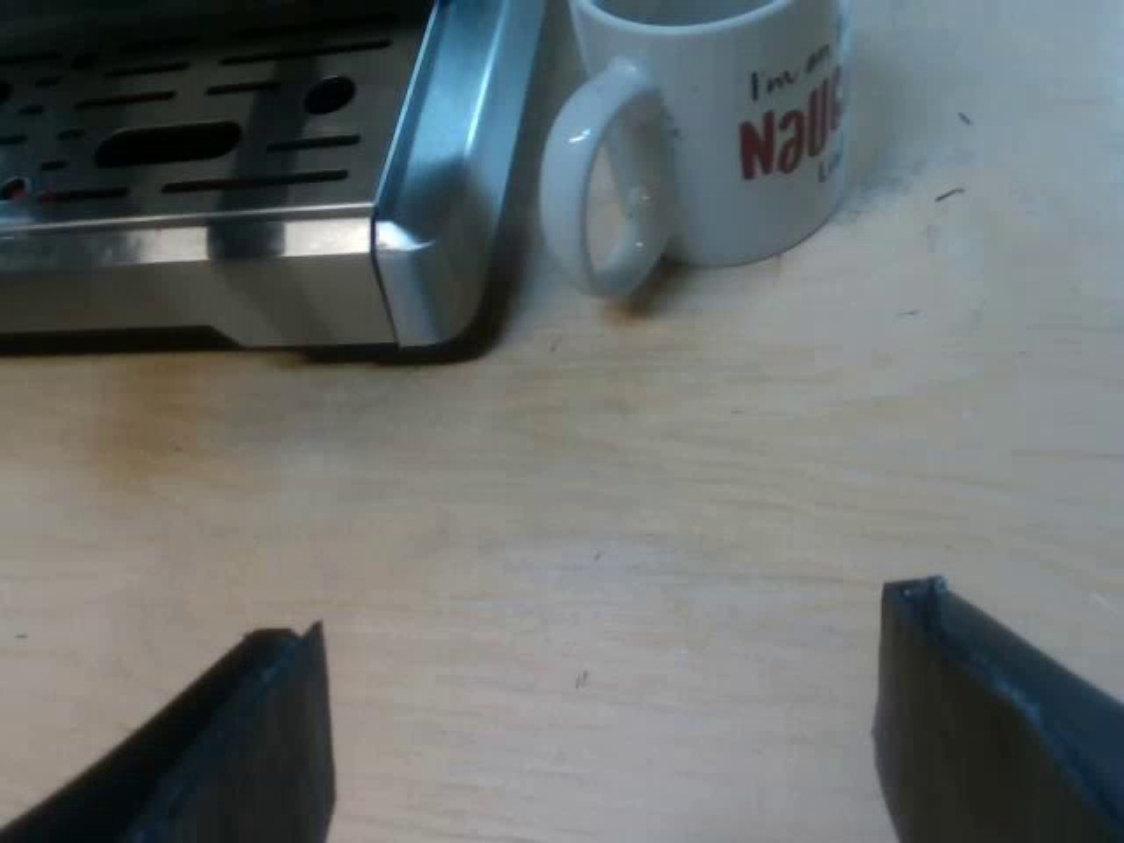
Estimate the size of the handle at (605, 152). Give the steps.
Physical size ≈ 6.8 cm
Endpoints: (605, 71), (605, 295)
Size in pixels = 295 − 71 = 224 px
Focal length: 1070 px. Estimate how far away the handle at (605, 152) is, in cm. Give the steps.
Depth = focal length × physical size ÷ size in pixels = 1070 × 6.8 ÷ 224 = 32.5 cm
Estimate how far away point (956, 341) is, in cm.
33.3
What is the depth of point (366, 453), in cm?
35.5
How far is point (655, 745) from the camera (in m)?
0.283
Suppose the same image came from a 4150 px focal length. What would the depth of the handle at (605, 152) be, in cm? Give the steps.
Depth = focal length × physical size ÷ size in pixels = 4150 × 6.8 ÷ 224 = 126.0 cm
